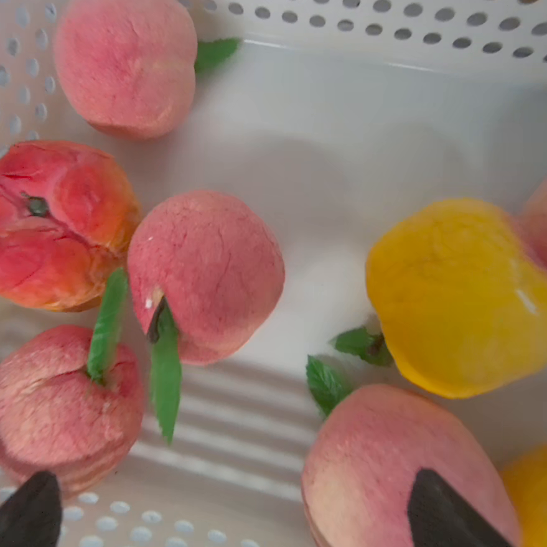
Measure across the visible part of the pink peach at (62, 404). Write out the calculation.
Physical size ≈ 5.9 cm
Edge pixels: (17, 349), (114, 467)
Size in pixels = sqrt((114 - 17)^2 + (467 - 349)^2) = 153 px
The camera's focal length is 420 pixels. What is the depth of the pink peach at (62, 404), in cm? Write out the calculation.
Distance = focal length * physical size / size in pixels = 420 * 5.9 / 153 = 16.2 cm
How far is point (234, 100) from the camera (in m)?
0.234
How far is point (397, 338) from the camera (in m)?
0.163
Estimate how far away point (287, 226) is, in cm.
22.0
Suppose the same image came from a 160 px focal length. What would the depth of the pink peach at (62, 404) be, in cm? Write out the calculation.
Distance = focal length * physical size / size in pixels = 160 * 5.9 / 153 = 6.2 cm
